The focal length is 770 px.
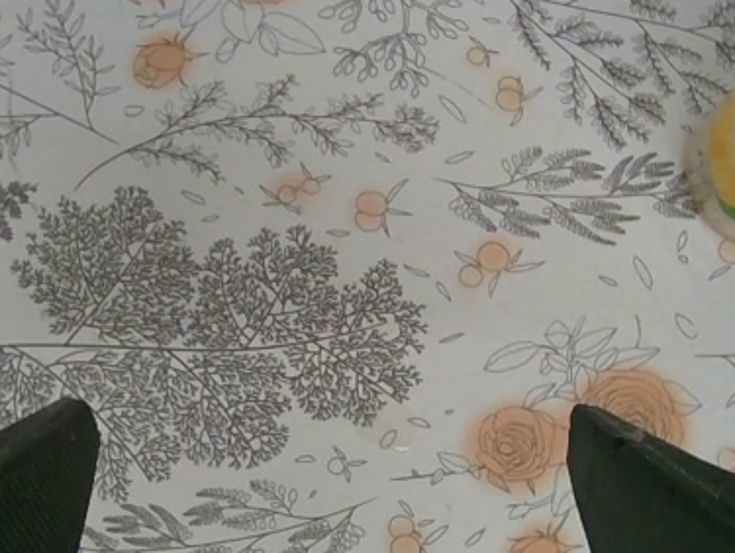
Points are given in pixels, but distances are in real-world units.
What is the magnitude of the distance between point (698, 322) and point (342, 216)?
0.447 feet

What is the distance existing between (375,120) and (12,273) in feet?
0.46

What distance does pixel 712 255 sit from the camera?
0.960ft

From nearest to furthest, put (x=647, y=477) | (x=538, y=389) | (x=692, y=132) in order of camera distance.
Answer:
(x=647, y=477) → (x=538, y=389) → (x=692, y=132)

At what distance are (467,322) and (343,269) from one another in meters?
0.05

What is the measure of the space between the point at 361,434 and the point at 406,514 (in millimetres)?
32

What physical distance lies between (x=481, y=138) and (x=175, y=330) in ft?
0.43

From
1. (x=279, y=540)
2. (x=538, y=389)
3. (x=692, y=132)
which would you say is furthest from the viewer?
(x=692, y=132)

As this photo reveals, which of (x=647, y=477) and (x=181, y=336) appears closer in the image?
(x=647, y=477)

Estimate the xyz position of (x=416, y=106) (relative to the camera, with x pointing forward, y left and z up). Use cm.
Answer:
(29.0, -1.8, 6.2)

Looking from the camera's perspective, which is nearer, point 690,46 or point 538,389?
point 538,389

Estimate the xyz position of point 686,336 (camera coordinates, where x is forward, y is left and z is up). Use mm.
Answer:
(285, -116, -22)

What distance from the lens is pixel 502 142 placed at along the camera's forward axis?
0.29 m

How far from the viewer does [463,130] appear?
0.29 metres

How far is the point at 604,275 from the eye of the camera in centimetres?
28.6

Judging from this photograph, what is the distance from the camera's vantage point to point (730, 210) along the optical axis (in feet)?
0.90

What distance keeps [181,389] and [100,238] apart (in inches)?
2.39

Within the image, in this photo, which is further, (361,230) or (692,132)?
(692,132)

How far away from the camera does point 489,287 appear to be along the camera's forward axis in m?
0.28

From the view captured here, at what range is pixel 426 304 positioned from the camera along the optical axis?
27.6cm

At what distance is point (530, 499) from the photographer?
0.27 metres

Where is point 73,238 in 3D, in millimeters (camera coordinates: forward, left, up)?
(266, 104, 13)

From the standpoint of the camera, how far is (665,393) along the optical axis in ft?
0.92
